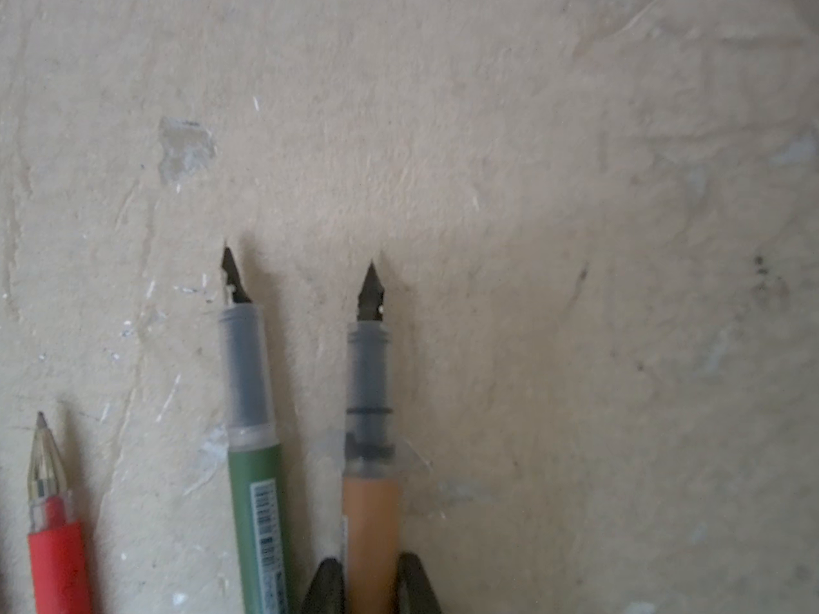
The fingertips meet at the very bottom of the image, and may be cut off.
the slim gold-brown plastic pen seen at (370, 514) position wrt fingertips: Right 0 cm, up 2 cm and back 0 cm
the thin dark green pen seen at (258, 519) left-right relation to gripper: Left
